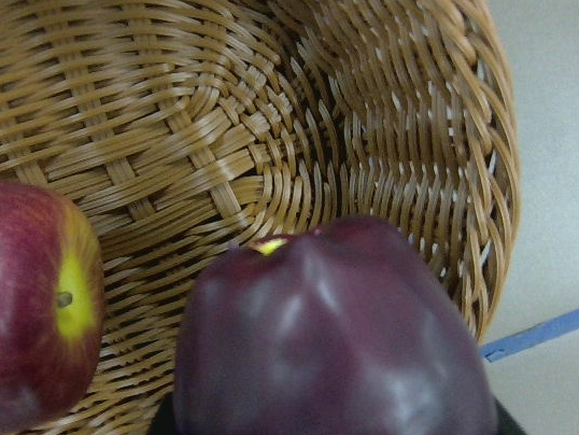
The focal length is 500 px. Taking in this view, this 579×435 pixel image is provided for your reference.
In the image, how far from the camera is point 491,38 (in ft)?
0.46

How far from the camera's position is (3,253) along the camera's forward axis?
5.02 inches

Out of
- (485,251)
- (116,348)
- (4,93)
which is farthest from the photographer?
(116,348)

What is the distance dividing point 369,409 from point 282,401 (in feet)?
0.06

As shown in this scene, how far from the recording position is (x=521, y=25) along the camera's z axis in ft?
0.69

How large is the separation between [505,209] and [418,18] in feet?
0.21

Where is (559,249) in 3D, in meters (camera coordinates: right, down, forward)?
(0.127, 0.015, 0.233)

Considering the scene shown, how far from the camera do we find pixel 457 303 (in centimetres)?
16.2

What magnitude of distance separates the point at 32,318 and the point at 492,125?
13.9 centimetres

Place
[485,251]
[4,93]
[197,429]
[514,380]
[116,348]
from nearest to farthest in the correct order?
[197,429] < [485,251] < [4,93] < [116,348] < [514,380]

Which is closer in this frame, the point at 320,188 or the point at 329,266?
the point at 329,266

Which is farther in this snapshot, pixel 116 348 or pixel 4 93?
pixel 116 348

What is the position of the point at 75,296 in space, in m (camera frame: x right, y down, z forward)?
(-0.064, 0.024, 0.149)

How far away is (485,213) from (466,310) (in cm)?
3.2

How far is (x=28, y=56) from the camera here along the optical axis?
0.18 m

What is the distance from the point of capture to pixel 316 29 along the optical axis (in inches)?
7.29

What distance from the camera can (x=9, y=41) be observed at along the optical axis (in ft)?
0.59

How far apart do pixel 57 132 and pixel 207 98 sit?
5.7cm

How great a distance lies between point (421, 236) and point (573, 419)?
15.6 cm

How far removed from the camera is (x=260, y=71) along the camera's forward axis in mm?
194

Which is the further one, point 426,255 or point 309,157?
point 309,157

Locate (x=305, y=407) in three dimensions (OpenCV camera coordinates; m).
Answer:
(0.003, 0.042, 0.110)

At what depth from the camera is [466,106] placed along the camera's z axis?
145 mm
